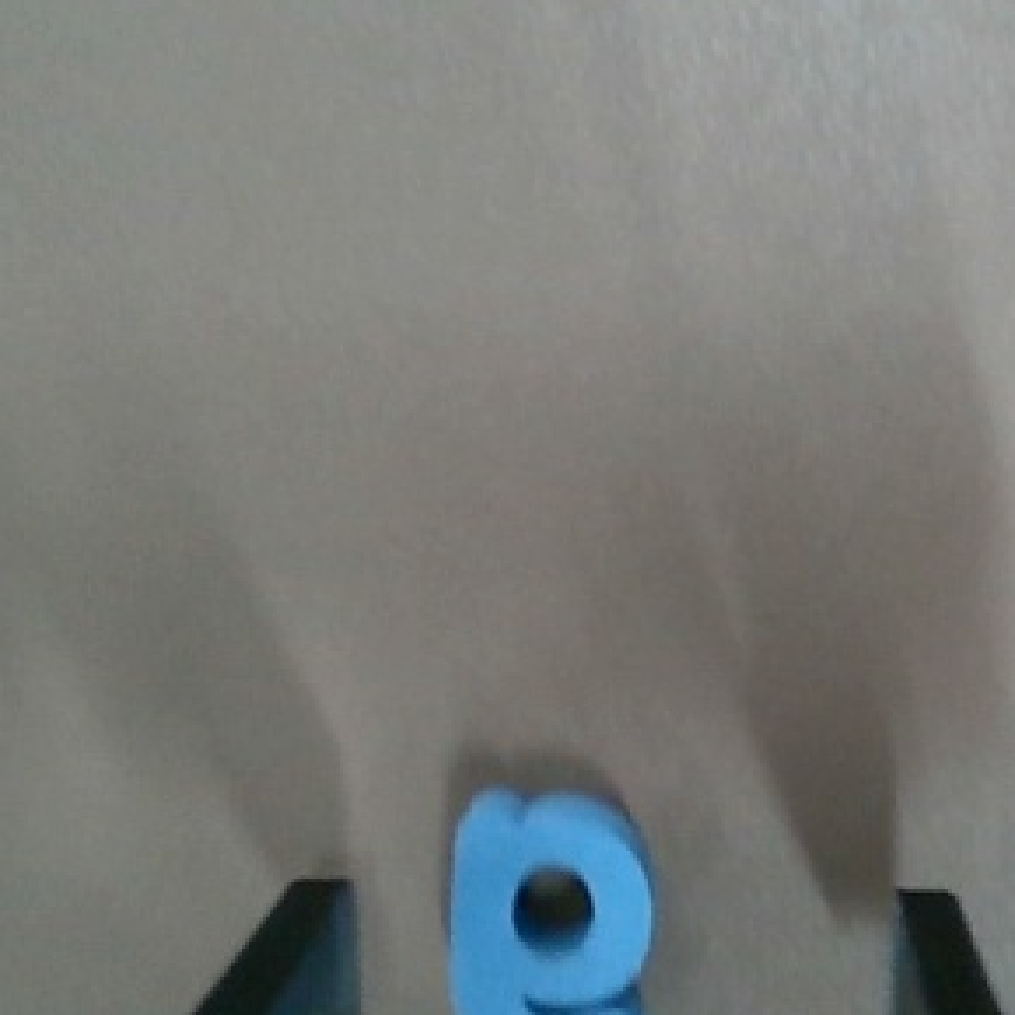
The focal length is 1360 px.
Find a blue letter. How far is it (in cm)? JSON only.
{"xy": [551, 876], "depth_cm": 16.6}
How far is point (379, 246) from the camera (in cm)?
15.7
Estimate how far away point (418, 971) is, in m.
0.17
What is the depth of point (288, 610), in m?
0.16
